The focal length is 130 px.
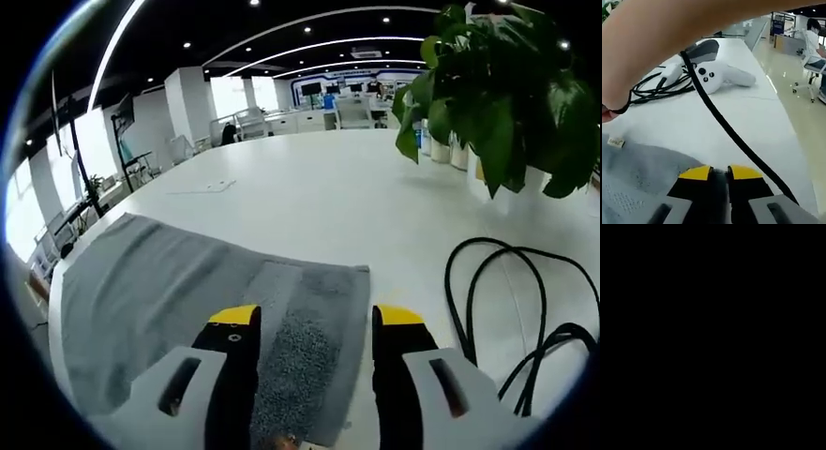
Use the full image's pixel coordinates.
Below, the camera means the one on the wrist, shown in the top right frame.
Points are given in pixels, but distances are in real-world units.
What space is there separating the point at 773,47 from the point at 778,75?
2.65m

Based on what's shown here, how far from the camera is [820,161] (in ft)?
2.74

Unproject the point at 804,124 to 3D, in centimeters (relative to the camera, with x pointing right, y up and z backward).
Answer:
(103.1, -15.2, -122.1)

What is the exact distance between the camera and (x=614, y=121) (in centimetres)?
19.7

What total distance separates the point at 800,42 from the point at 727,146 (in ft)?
15.92

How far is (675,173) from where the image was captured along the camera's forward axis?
0.13 meters

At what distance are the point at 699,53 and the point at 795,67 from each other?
10.447 feet

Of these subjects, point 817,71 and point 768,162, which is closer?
point 768,162

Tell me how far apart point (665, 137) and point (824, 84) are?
215.1cm

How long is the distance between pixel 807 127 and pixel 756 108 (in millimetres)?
1377

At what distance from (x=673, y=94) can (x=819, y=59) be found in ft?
6.21

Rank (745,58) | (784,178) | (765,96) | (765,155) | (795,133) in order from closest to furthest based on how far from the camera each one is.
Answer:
(784,178)
(765,155)
(795,133)
(765,96)
(745,58)

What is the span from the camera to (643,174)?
0.12 m

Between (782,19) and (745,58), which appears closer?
(745,58)

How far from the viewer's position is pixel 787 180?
110 mm

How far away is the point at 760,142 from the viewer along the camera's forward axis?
0.16 meters

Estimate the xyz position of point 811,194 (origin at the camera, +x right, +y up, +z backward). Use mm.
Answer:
(102, -92, -88)

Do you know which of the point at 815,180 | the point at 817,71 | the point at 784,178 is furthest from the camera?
the point at 817,71

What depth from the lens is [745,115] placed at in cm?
20.5

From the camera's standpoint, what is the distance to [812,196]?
0.284ft

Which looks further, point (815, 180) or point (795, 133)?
point (815, 180)

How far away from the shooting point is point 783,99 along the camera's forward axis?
1634mm

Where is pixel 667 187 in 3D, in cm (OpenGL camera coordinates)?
(-4.9, -7.7, -11.2)
